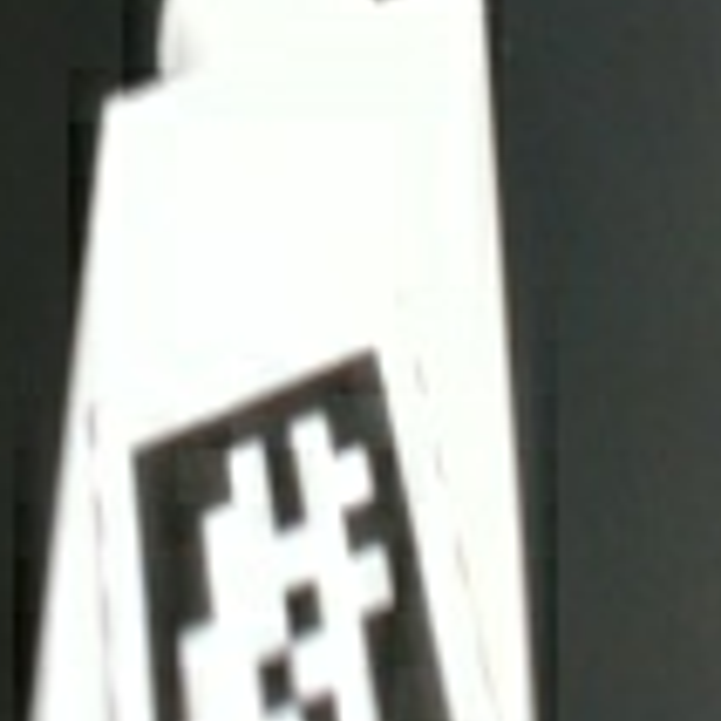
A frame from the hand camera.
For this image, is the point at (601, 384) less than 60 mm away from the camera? no
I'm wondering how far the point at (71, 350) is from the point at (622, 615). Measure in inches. I'd say 2.6 in.
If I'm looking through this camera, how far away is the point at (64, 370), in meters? Around 0.126 m.
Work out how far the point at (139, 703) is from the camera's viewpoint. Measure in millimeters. About 75 mm.
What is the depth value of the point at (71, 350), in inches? 5.0 in, roughly.
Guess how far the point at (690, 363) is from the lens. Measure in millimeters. Roughly 126 mm from the viewpoint.
